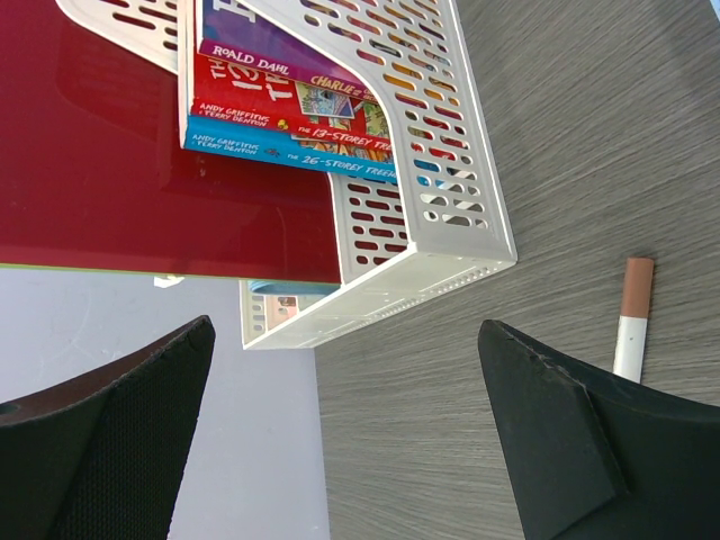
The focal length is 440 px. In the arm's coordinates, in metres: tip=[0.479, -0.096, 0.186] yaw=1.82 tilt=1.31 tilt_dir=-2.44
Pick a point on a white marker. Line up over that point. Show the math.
White marker: pixel (638, 272)
Spot straight below the gripper: (619, 335)
Offset right in the picture ≈ 0.017 m
Offset up in the picture ≈ 0.031 m
Picture right, in the arm's axes = (cos(yaw), sin(yaw)) = (cos(1.82), sin(1.82)) = (-0.247, 0.969)
Picture up, in the arm's axes = (-sin(yaw), cos(yaw)) = (-0.969, -0.247)
Move = offset right × picture right + offset up × picture up = 0.017 × (-0.247, 0.969) + 0.031 × (-0.969, -0.247) = (-0.034, 0.009) m
Goal = tip + move = (0.479, -0.096) + (-0.034, 0.009) = (0.445, -0.087) m
Length of the move = √((-0.034)² + 0.009²) = 0.035 m
Lined up to begin with (within 0.02 m)? 0.035 ≥ 0.02, so no
